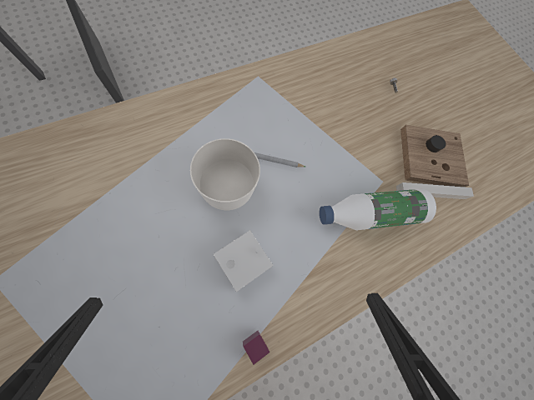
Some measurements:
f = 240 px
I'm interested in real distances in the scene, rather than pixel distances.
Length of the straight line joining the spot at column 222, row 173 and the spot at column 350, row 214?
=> 22cm
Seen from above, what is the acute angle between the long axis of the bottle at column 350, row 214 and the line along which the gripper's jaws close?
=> 6°
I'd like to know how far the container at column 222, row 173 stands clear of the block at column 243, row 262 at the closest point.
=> 4cm
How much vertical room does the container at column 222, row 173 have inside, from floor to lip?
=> 6cm
